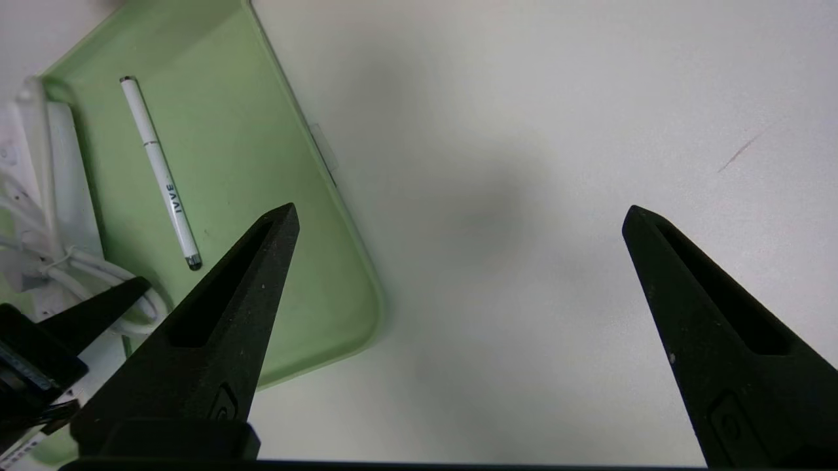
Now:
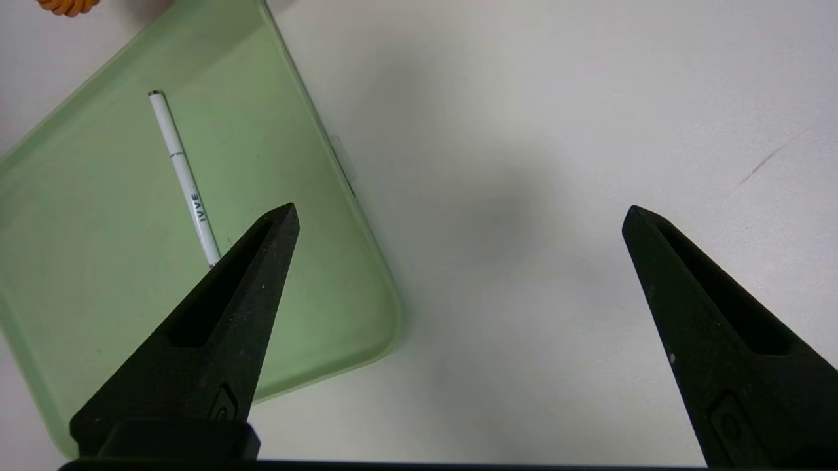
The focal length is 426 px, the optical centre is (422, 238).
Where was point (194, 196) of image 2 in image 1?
[169, 187]
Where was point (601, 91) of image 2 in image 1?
[583, 80]
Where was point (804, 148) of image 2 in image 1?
[779, 138]
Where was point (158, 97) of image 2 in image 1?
[131, 83]
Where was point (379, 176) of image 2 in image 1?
[360, 166]
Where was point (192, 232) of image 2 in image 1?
[167, 224]
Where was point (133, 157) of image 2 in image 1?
[104, 147]
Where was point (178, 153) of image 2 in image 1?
[152, 142]
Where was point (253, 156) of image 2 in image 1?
[231, 145]
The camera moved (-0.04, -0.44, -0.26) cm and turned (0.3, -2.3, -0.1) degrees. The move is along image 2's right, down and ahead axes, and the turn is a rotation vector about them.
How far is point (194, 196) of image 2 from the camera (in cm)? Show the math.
Match in image 1: (169, 187)
Lens distortion: small
Corrected for the turn = (169, 187) rotated by (-0.3, 2.3, 0.1) degrees = (192, 190)
Parallax in y = 190 - 196 = -6 px, too small to triangulate
Depth by eye ≈ 30.2 cm
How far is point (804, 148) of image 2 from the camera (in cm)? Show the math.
Match in image 1: (779, 138)
Lens distortion: small
Corrected for the turn = (779, 138) rotated by (-0.3, 2.3, 0.1) degrees = (809, 137)
Parallax in y = 137 - 148 = -11 px
Pixels from centre = 137 - 238 = -101 px
Depth = (focal length · move down - pixels from centre · move ahead) / parallax = (426 · (-0.44) - (-101) · (-0.26)) / (-11) = (-187.44 - 26.26) / (-11) = -213.7 / (-11) = 19.4 cm
